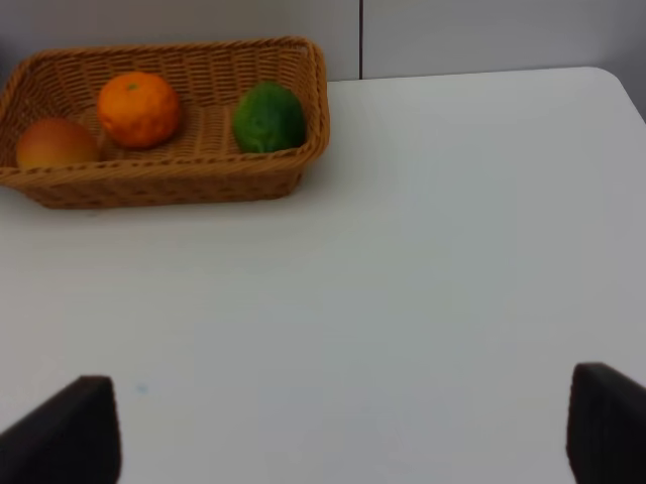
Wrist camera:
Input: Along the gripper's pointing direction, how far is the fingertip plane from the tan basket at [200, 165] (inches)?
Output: 14 inches.
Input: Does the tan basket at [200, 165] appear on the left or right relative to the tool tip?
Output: Left.
